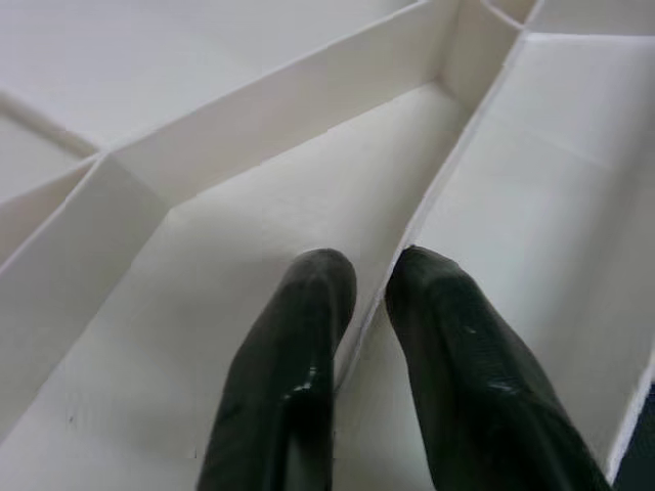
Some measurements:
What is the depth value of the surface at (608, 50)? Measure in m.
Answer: ~0.144m
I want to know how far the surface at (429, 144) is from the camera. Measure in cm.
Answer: ~14.4cm
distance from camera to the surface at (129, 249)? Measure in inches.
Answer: ~5.1in
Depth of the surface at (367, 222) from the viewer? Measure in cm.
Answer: ~12.9cm
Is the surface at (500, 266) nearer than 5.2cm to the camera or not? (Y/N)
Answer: N
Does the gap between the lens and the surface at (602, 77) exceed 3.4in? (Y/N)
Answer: Y
